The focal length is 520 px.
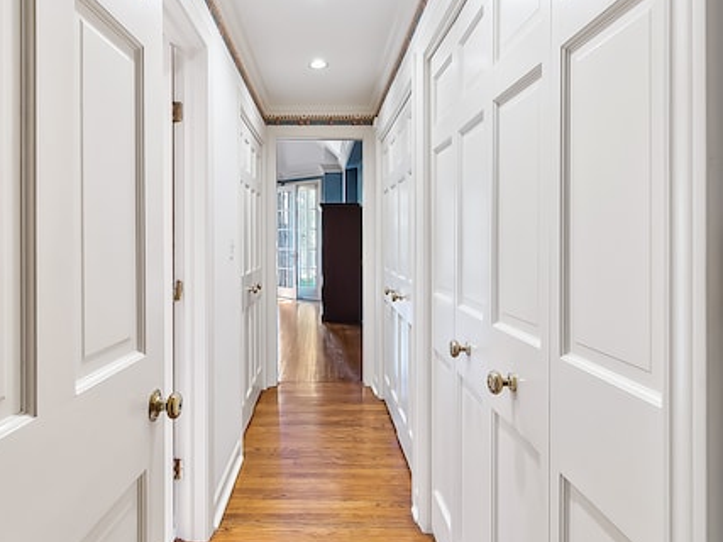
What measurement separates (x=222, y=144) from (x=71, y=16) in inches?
65.6

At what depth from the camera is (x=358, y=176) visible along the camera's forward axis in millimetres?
7949

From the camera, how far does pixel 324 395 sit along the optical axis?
396cm

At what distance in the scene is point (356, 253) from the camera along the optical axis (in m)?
7.46

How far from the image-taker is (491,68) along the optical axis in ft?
4.38

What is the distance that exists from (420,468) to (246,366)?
1.36m

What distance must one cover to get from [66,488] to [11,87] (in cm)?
50

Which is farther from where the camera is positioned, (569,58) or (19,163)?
(569,58)

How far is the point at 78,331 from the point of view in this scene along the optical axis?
0.69 m

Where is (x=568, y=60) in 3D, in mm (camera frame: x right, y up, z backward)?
(373, 385, -952)

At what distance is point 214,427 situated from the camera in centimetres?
210

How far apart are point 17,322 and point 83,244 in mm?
158

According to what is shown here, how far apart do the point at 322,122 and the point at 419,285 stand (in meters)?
2.06

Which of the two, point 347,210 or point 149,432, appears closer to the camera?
point 149,432

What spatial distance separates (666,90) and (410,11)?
177 centimetres

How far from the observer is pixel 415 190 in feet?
7.24

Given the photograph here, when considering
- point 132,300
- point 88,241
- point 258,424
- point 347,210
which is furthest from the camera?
point 347,210

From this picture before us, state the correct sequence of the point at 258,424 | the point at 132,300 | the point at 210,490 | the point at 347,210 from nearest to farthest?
1. the point at 132,300
2. the point at 210,490
3. the point at 258,424
4. the point at 347,210

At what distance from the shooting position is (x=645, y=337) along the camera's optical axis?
774mm

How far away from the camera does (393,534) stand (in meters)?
2.14

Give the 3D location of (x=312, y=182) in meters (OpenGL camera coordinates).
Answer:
(-0.93, 1.66, -9.45)

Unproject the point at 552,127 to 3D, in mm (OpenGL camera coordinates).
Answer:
(359, 274, -1000)

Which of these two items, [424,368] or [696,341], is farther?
[424,368]
